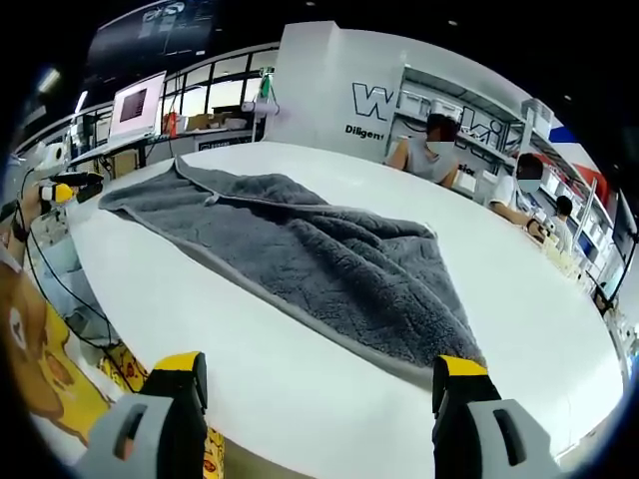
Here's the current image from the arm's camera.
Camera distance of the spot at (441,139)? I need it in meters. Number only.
1.159
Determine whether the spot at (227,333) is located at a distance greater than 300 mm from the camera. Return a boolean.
False
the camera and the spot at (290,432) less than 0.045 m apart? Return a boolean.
False
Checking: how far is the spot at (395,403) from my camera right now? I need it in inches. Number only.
4.7
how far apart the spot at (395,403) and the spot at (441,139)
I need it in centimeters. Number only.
162.9
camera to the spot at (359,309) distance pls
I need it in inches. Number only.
6.7
